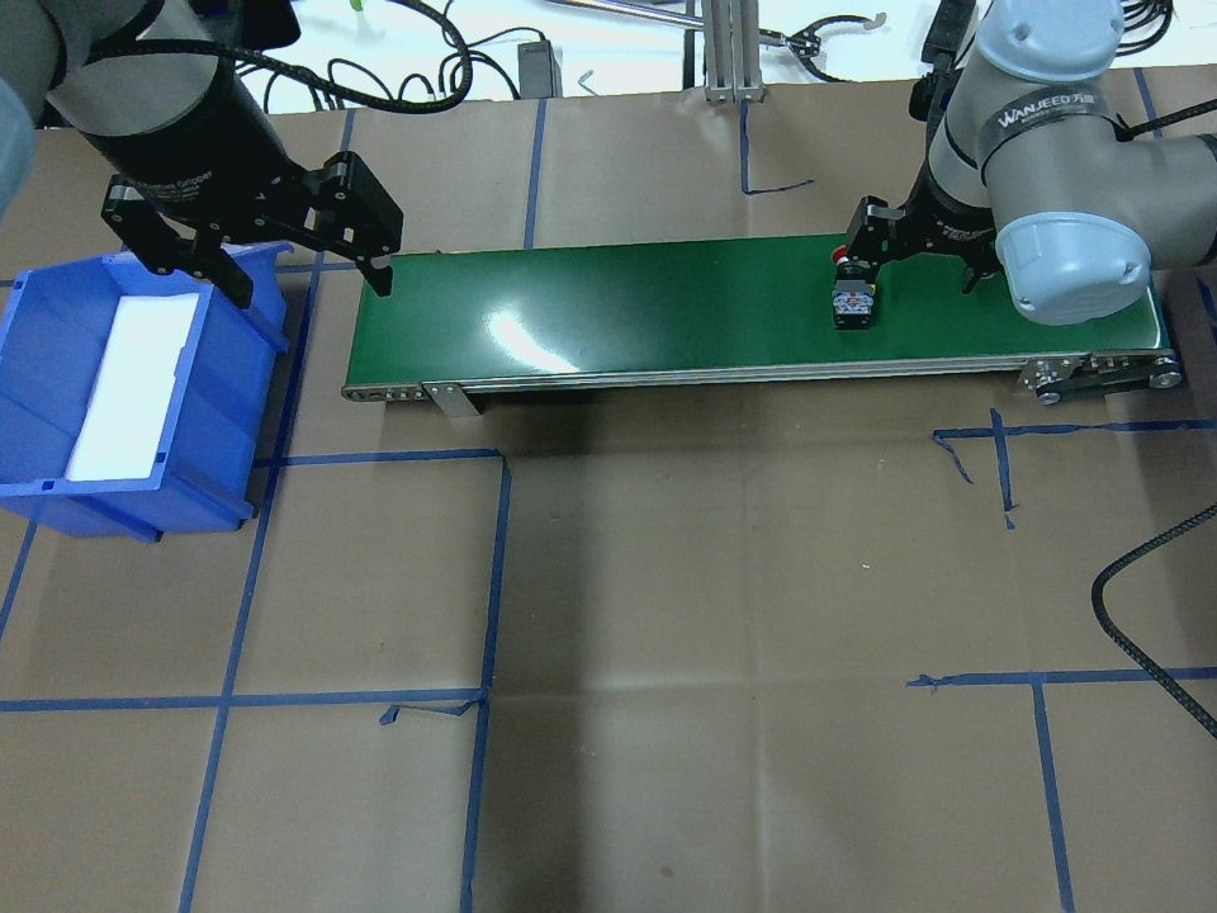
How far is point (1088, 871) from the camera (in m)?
0.71
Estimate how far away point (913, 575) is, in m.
0.82
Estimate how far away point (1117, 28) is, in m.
0.49
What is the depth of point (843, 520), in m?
0.84
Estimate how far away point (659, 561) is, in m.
0.84
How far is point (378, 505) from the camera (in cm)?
87.7
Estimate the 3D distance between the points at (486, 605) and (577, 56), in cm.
80.0
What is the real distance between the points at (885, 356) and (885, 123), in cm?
36.5
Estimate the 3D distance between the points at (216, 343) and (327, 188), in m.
0.45
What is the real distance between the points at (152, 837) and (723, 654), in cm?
51.3
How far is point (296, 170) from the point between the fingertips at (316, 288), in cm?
10.5
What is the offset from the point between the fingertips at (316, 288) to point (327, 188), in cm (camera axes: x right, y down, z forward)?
4.7, -3.8, -8.8
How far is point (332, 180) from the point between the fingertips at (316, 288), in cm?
11.8
